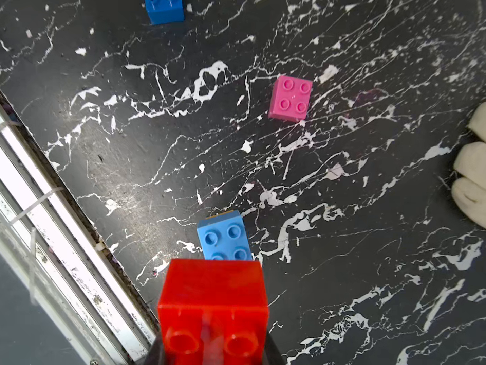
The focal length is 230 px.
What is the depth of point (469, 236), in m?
0.265
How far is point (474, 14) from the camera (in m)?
0.226
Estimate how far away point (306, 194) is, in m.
0.252
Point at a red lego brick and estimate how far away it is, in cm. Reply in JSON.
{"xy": [213, 312], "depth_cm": 6.4}
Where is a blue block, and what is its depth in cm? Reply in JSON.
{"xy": [220, 230], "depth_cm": 15.6}
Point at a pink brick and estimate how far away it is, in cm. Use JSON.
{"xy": [291, 95], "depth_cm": 21.5}
